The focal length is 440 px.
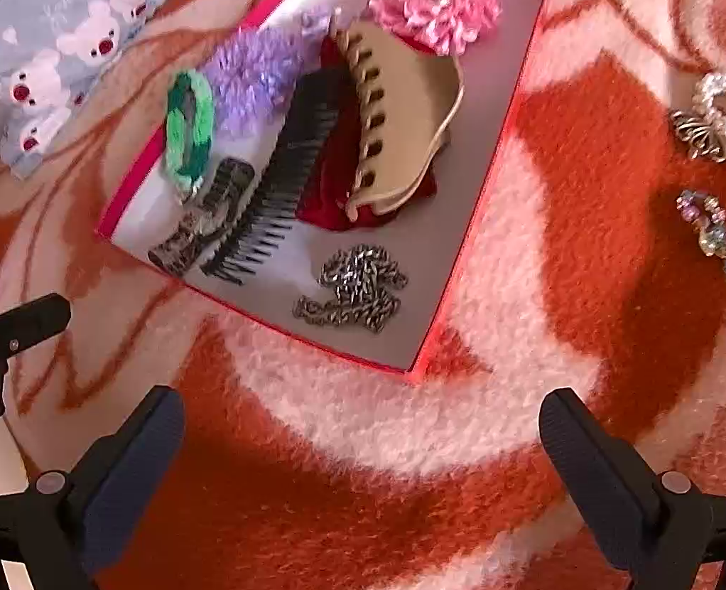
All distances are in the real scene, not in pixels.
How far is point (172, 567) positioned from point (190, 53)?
0.389 metres

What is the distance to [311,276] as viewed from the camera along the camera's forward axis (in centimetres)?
21.1

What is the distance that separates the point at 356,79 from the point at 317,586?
9.06 inches

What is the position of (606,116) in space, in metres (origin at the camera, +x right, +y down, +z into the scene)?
(0.141, -0.100, 0.209)

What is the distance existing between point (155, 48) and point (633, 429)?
1.607 ft

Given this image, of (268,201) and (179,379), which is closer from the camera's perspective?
(179,379)

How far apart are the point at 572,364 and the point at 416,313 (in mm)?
73

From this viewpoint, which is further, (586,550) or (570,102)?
(570,102)

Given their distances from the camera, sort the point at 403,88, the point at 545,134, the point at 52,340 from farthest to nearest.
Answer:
the point at 52,340, the point at 545,134, the point at 403,88

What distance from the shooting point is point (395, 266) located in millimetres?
196

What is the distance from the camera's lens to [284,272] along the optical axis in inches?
8.49

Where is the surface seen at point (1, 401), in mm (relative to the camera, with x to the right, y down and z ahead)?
(-125, 40, 111)

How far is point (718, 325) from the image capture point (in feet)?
0.503

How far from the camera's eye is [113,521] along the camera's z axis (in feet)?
0.224

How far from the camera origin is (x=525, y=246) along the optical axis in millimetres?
197

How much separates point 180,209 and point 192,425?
135mm

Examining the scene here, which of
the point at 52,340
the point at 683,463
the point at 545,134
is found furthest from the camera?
the point at 52,340

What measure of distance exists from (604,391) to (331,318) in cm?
12.7

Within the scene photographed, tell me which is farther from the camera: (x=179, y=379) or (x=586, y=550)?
(x=179, y=379)

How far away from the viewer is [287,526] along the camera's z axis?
15.7 centimetres

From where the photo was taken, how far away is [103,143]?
0.315 m

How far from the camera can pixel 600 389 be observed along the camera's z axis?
0.549ft

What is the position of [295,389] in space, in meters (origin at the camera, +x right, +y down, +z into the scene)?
(-0.030, 0.042, 0.191)
